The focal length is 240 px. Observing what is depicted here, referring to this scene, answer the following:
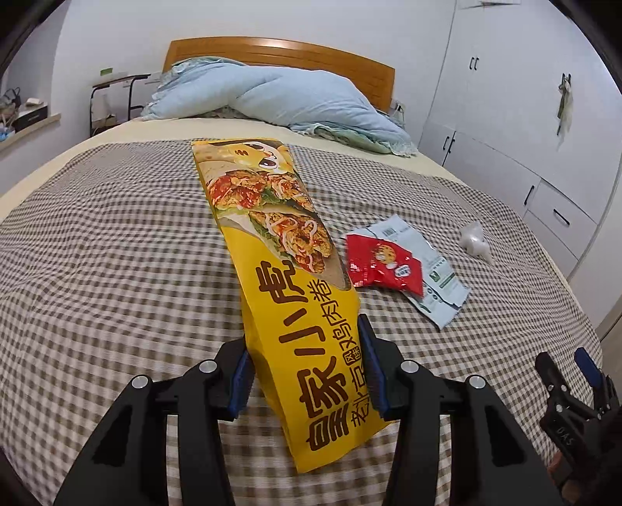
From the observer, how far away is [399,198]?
48.9cm

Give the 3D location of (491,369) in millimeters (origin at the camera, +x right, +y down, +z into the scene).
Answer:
(200, 116, 183)

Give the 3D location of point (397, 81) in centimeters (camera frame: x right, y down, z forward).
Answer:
(73.8, -148.5, 145.8)

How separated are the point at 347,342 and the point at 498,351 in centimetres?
24.7

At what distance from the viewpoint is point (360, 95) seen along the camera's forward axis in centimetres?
97.0

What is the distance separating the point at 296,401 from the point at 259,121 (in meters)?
1.19

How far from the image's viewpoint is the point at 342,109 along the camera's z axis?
2.692ft

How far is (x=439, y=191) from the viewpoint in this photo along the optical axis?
0.64 metres

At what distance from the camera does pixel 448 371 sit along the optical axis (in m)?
0.18

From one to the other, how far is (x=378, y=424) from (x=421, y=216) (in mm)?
406

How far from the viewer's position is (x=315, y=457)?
78 mm

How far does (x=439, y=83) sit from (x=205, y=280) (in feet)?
7.72

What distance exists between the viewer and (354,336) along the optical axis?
0.10 m

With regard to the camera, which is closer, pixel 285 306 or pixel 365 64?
pixel 285 306

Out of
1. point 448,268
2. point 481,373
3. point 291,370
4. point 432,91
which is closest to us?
point 291,370

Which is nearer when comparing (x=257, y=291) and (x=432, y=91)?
(x=257, y=291)

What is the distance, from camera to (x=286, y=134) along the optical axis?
83.1 centimetres

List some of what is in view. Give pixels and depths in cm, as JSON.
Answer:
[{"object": "yellow chicken-roll wrapper", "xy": [296, 304], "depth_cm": 9.8}, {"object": "checked bedspread", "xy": [117, 273], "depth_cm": 18.5}]
